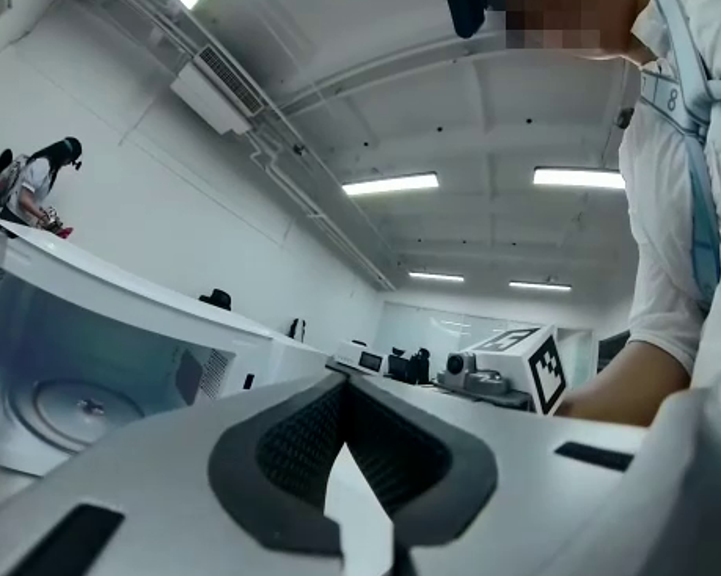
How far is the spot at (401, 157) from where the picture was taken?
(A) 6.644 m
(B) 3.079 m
(B) 3.079 m
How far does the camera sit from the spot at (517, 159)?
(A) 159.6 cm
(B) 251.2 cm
(B) 251.2 cm
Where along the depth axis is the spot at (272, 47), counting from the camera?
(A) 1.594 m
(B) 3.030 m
(A) 1.594 m
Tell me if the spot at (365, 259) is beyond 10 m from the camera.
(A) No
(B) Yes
(A) No
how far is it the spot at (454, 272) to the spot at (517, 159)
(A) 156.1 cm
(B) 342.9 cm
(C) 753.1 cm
(B) 342.9 cm
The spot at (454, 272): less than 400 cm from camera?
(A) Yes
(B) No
(B) No
